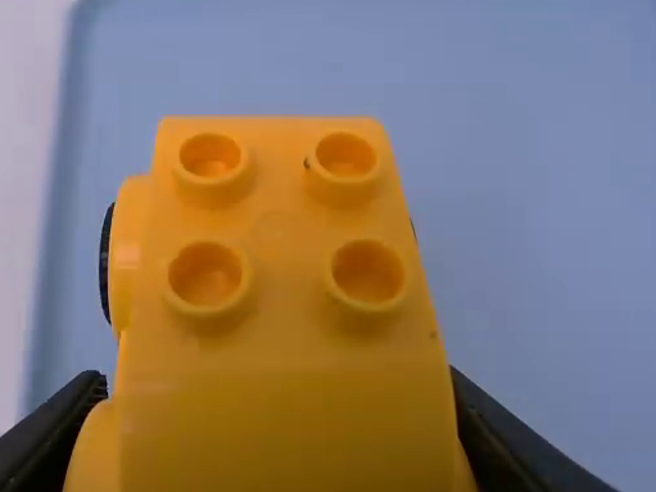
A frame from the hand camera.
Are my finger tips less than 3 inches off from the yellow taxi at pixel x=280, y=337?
yes
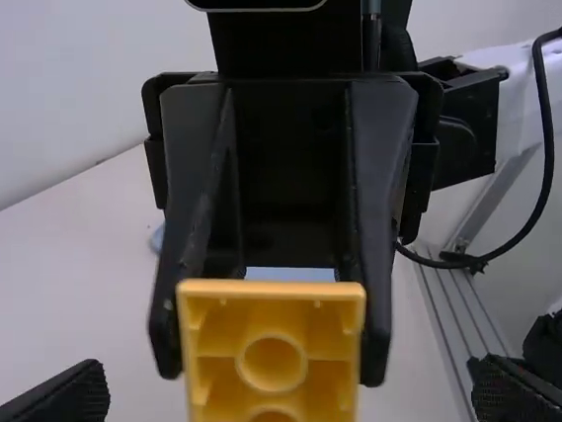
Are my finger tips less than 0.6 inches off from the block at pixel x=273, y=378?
no
